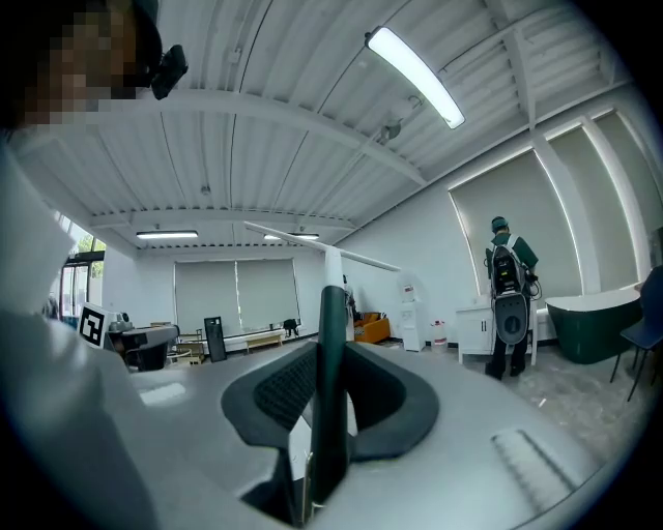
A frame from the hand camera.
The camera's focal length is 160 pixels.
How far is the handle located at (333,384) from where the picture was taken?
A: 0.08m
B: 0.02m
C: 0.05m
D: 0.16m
A

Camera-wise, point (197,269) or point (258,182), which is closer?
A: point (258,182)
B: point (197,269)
A

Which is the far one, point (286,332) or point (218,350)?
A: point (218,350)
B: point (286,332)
B

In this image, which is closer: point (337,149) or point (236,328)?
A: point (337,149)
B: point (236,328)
A

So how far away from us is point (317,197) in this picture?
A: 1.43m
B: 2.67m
B

